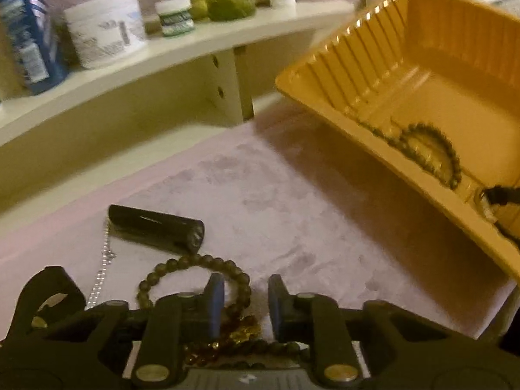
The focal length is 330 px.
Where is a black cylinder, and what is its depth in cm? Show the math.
Pixel: (156, 226)
Opposite edges: (151, 246), (158, 212)
Size in the image = √((158 − 151)² + (246 − 212)²) = 35 px
Actual size ≈ 2.2 cm
Distance from the camera = focal length × actual size / size in the image = 330 × 2.2 / 35 = 20.7 cm
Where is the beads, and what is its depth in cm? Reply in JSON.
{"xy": [433, 149], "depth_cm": 22.7}
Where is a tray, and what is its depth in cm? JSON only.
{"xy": [342, 58], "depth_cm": 26.2}
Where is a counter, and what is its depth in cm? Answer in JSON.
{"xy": [299, 205], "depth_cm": 21.7}
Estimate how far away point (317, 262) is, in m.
0.184
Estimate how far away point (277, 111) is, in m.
0.303
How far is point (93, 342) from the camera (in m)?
0.068
